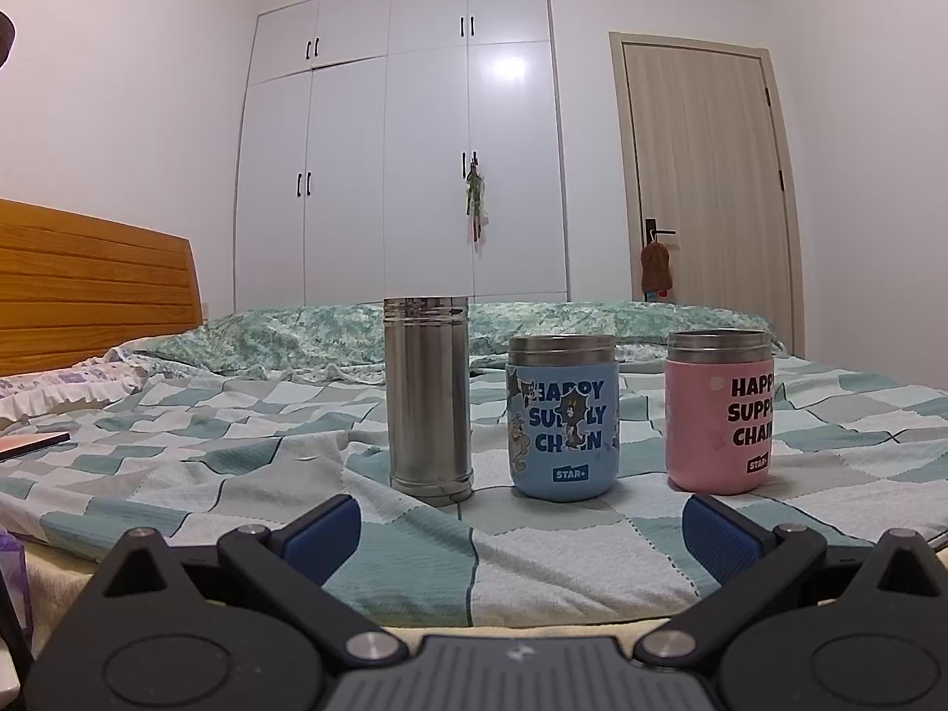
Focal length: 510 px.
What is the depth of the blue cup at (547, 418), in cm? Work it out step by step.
Real span ≈ 7.6 cm
Edges: (507, 418), (619, 418)
Span in the image = 619 − 507 = 112 px
Depth = focal length × real span ÷ span in the image = 510 × 7.6 ÷ 112 = 34.6 cm
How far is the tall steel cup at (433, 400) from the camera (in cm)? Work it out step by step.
Real span ≈ 5.8 cm
Edges: (386, 402), (469, 400)
Span in the image = √((469 − 386)² + (402 − 400)²) = 83 px
Depth = focal length × real span ÷ span in the image = 510 × 5.8 ÷ 83 = 35.6 cm
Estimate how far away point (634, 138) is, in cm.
223.9
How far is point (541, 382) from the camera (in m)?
0.328
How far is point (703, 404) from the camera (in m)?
0.320
